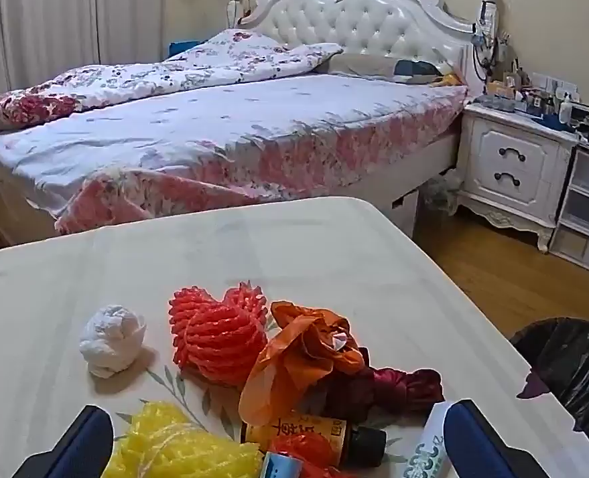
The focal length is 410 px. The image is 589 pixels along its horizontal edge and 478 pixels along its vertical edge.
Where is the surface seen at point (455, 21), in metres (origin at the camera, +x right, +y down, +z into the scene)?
(0.853, -1.184, 1.848)

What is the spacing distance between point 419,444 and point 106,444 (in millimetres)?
154

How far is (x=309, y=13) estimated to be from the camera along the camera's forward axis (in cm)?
236.3

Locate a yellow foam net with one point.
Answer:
[180, 476]

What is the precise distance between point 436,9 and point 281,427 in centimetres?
231.5

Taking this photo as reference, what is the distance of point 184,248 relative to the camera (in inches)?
14.86

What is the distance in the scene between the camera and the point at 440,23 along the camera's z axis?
6.247 ft

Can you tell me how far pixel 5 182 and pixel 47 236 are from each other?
385mm

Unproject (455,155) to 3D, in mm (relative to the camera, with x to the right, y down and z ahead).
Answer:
(767, -414, 1836)

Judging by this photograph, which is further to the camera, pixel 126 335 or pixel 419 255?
pixel 419 255

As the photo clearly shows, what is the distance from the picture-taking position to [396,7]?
2016 millimetres

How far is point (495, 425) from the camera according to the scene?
202mm

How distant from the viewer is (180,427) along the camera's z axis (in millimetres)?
158

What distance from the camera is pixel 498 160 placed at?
166.4cm

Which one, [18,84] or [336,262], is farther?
[18,84]

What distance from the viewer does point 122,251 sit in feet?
1.226

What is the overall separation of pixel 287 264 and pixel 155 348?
138mm

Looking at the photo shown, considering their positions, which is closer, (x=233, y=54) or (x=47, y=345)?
(x=47, y=345)
